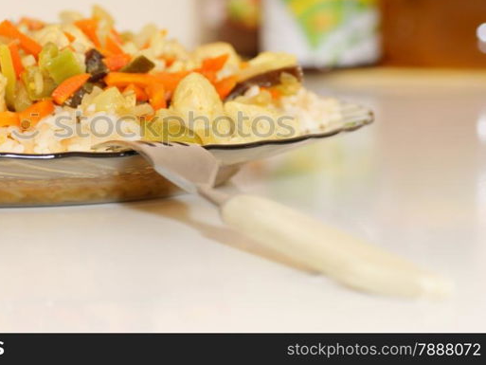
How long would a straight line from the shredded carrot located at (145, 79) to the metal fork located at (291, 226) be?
152 millimetres

